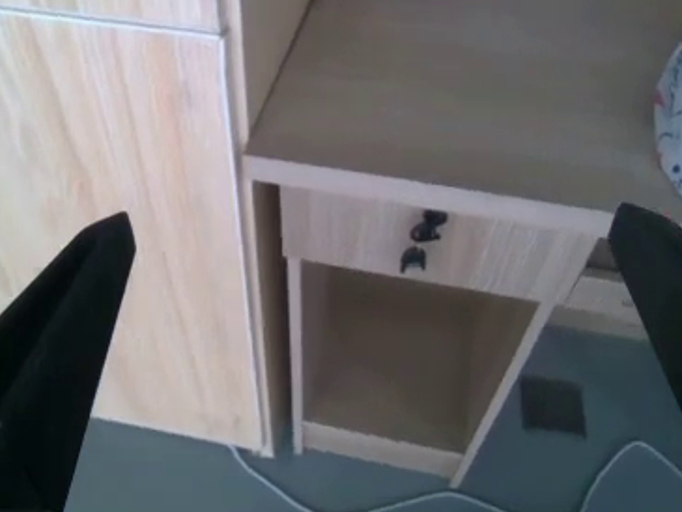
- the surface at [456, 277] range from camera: 60.9 centimeters
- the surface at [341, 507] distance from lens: 99.7 centimeters
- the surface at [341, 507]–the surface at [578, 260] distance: 62.8 centimeters
